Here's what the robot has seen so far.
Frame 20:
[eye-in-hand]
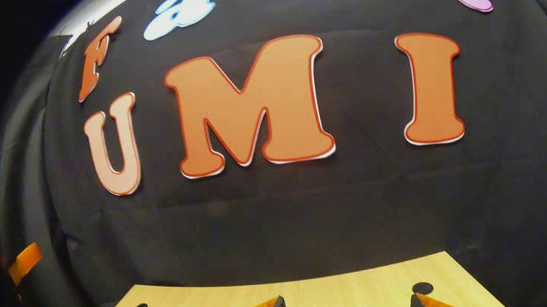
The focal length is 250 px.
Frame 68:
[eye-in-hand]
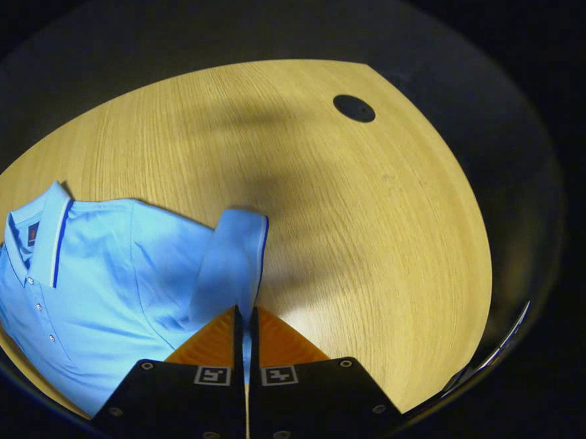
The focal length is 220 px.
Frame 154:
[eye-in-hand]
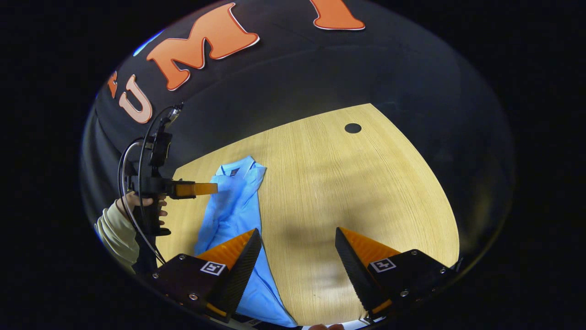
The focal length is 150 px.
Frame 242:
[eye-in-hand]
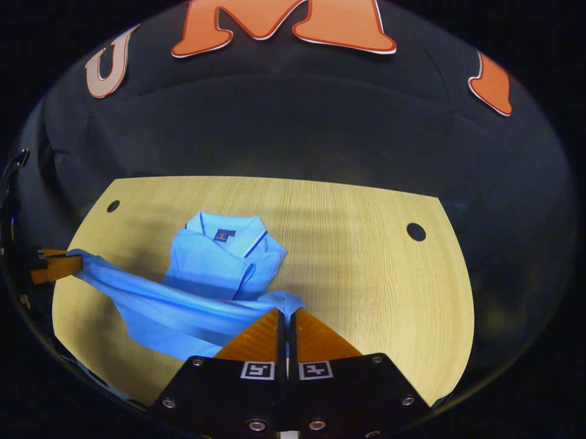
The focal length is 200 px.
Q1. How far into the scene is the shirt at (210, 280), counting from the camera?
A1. 12.0 inches

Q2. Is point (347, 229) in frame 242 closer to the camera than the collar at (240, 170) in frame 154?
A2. Yes

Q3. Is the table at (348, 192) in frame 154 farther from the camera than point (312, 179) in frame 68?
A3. Yes

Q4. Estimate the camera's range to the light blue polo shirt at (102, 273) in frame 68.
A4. 4.7 inches

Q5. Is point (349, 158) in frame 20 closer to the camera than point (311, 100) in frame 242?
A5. No

